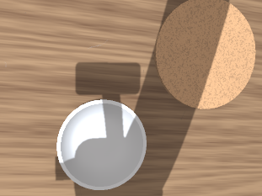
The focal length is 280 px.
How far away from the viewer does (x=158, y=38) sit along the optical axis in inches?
10.33

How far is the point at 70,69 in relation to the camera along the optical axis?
242mm

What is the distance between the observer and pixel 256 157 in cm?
30.3

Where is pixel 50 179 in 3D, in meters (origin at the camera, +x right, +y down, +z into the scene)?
(-0.072, 0.072, 0.238)

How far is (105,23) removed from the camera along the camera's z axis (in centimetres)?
25.1

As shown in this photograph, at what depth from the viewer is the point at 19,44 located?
22.8 cm

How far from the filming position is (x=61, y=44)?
0.24 meters

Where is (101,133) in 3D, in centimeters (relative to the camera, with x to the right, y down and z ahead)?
(-2.7, 3.2, 24.7)

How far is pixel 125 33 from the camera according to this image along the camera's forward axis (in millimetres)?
257

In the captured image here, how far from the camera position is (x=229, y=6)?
284 millimetres

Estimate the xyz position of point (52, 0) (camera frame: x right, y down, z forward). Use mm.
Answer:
(-66, -82, 236)

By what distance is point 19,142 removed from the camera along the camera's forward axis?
22.9cm

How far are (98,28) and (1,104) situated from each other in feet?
0.35
